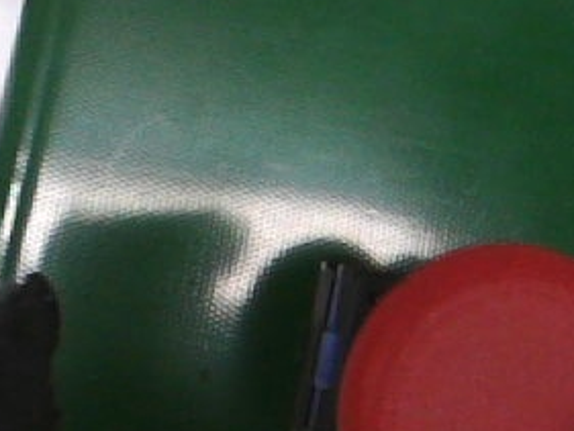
**Depth of the spot at x=380, y=80 from the viewer?**
7.3 inches

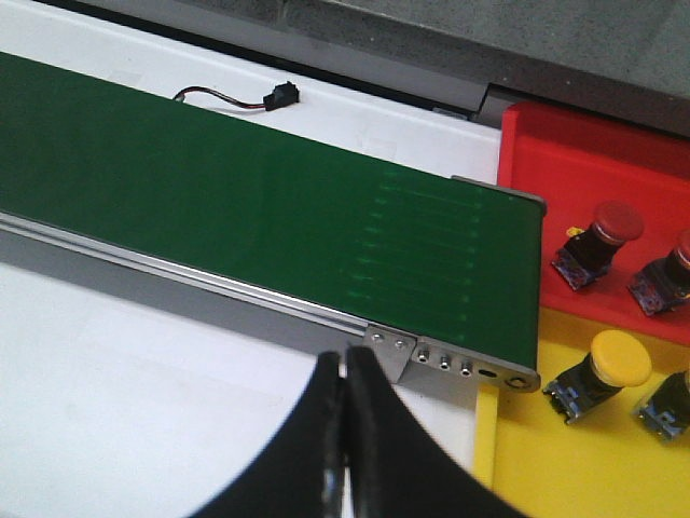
**Depth of the spot at x=628, y=85 from the viewer?**
19.5 inches

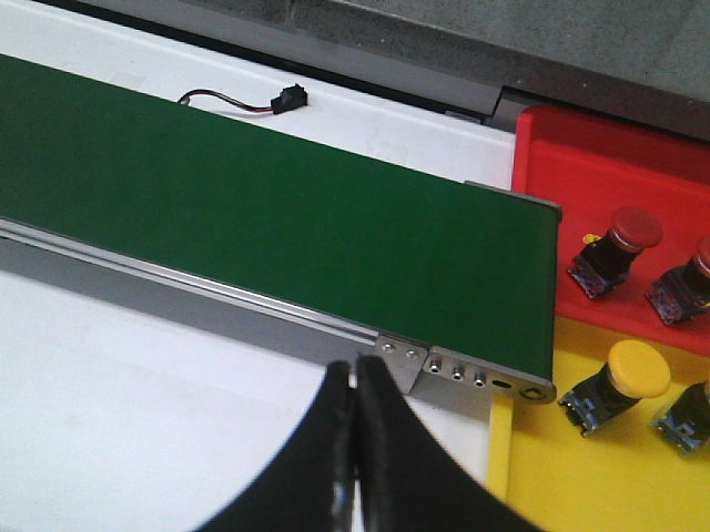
**Depth of the spot at x=589, y=254 from the viewer?**
17.6 inches

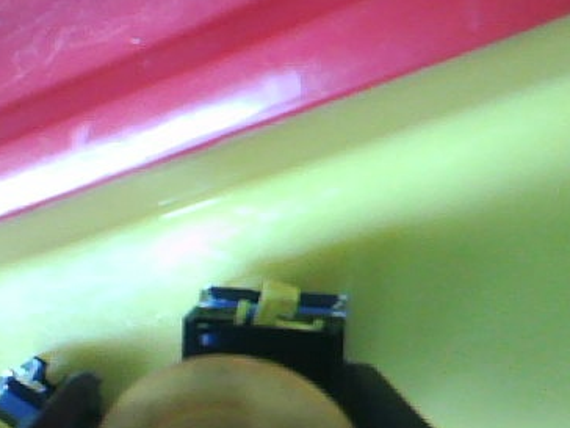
**Depth of the spot at x=362, y=392 from the viewer?**
4.1 inches

